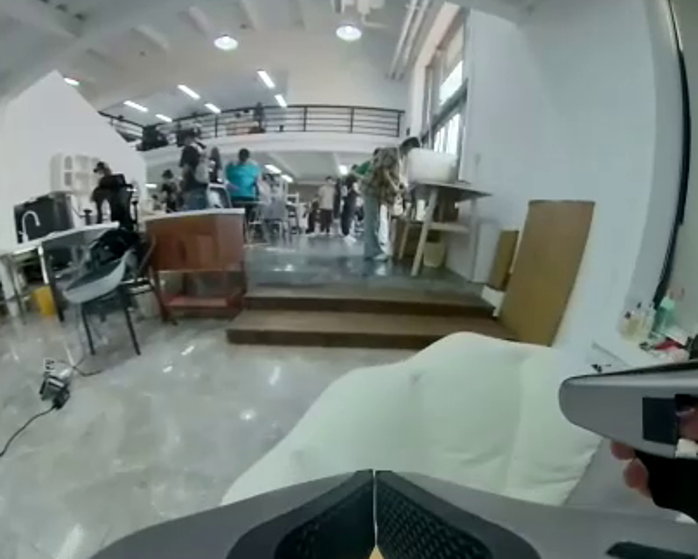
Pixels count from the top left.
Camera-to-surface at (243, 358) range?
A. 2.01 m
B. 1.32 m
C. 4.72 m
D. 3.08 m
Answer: B
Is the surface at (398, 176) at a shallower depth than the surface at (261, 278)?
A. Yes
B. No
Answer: B
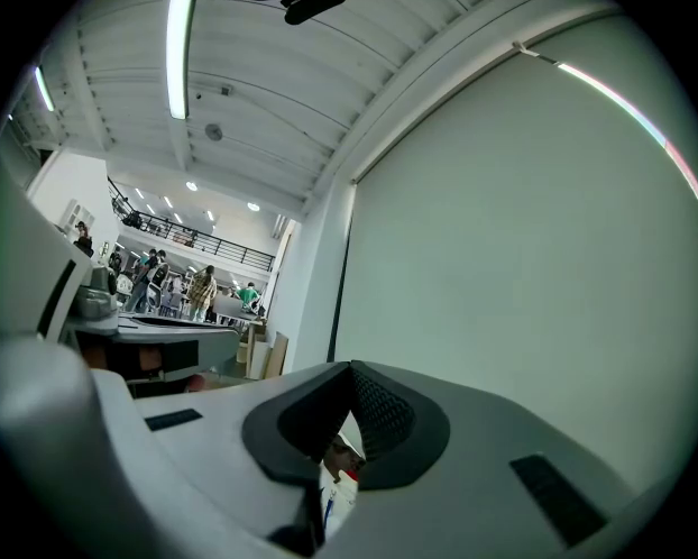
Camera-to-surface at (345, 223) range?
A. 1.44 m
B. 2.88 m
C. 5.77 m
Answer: A
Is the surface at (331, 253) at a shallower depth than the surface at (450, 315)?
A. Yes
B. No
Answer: B
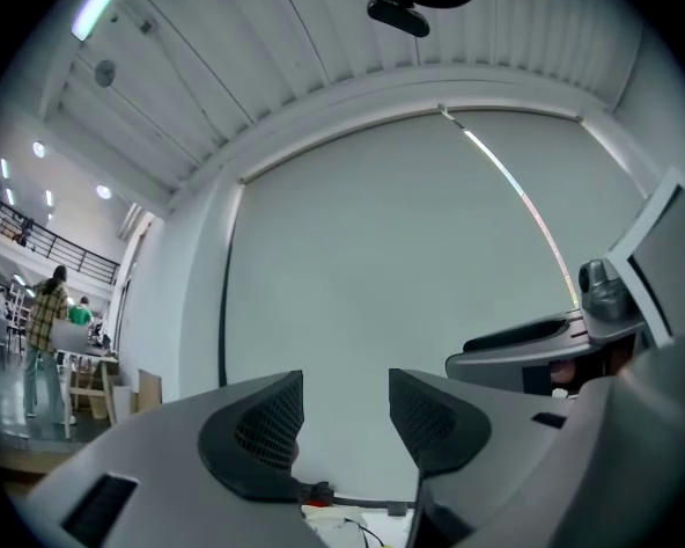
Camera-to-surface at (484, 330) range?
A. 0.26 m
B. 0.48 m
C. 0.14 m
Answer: B
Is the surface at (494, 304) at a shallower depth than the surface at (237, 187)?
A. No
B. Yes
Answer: B
